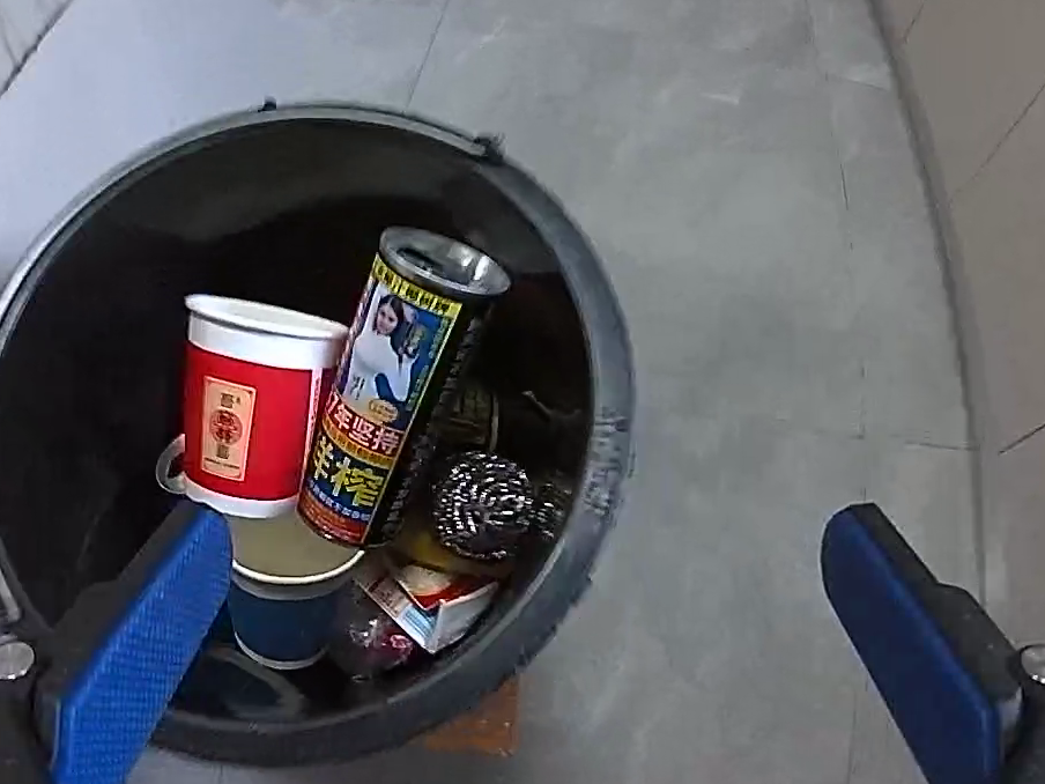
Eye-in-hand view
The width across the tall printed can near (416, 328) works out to 4.7 centimetres.
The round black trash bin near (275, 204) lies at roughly 29.5 centimetres from the camera.
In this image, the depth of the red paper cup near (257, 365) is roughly 25.5 centimetres.
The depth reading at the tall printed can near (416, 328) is 25.4 centimetres.
